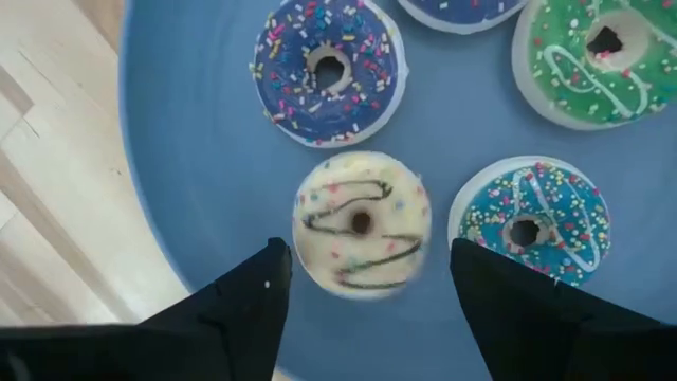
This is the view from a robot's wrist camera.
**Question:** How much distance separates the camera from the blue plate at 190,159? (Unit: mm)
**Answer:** The depth is 119 millimetres.

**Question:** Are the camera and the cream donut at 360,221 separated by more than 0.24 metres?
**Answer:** No.

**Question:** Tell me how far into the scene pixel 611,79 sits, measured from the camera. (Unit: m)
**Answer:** It's about 0.096 metres away.

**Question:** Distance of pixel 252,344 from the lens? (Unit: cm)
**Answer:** The depth is 7.0 centimetres.

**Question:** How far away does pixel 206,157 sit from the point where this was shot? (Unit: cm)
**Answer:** 12.2 centimetres or so.

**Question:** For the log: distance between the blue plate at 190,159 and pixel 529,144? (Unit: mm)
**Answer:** Straight line: 115 millimetres.

